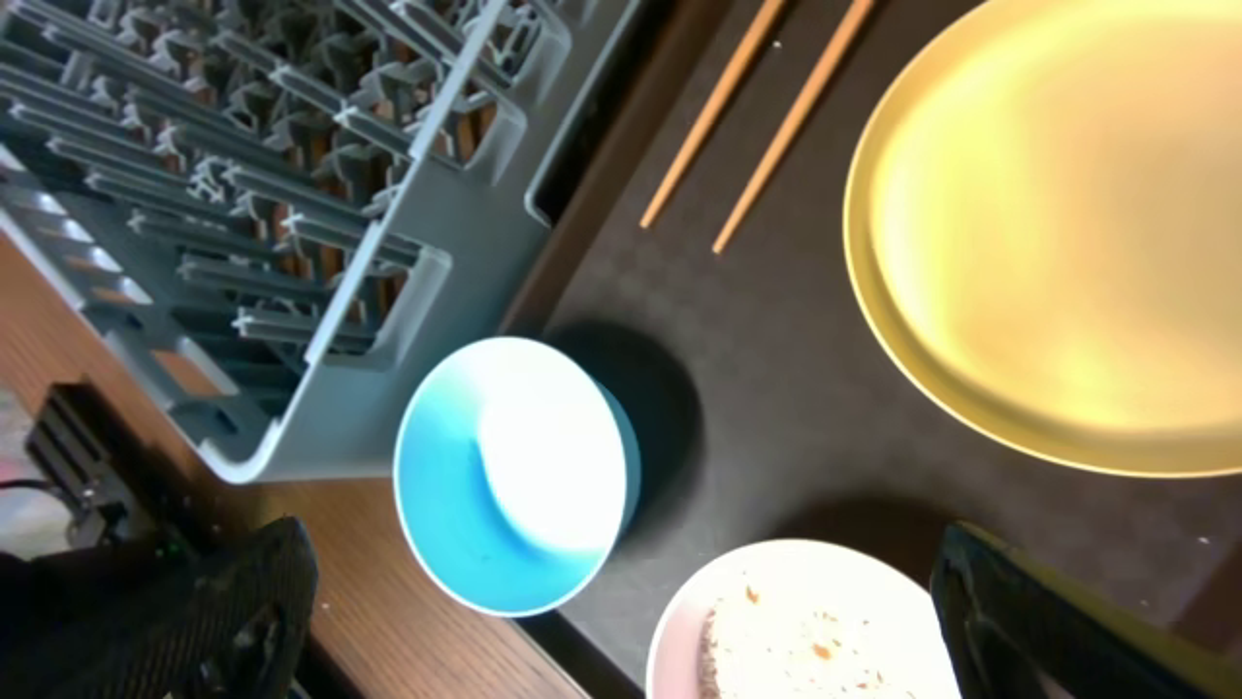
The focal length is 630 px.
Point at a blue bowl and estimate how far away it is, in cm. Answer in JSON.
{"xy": [515, 474], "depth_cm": 32.2}
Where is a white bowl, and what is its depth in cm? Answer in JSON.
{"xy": [812, 571], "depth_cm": 23.8}
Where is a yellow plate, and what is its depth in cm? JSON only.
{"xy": [1045, 191], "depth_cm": 24.0}
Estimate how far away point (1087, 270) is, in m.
0.23
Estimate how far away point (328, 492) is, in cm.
37.9
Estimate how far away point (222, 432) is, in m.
0.29
